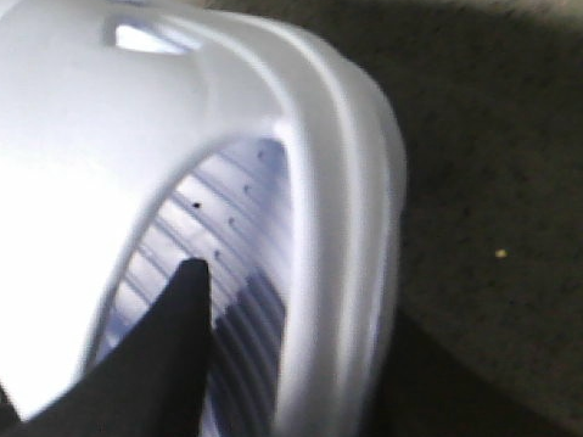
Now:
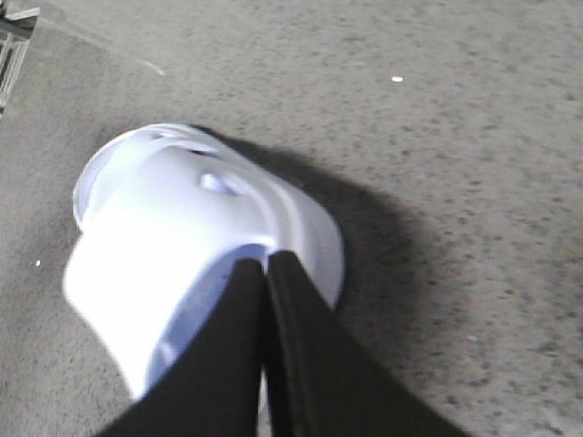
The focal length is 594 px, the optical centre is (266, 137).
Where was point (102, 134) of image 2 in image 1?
hidden
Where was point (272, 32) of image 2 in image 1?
out of view
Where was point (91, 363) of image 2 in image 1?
hidden
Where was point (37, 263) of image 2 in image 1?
hidden
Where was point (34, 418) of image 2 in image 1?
hidden
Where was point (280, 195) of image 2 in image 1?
moved
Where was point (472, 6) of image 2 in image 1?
out of view
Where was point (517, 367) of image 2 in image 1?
out of view
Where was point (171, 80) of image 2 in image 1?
out of view
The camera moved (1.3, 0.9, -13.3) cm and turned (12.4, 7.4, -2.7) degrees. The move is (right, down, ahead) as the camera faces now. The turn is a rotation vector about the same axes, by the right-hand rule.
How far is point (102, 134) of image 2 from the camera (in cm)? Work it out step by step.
Same point in image 1: hidden, so can't triangulate
Depth by eye ≈ 55.4 cm
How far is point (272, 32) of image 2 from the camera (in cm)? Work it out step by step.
Same point in image 1: out of view, so can't triangulate
Depth by eye ≈ 38.8 cm
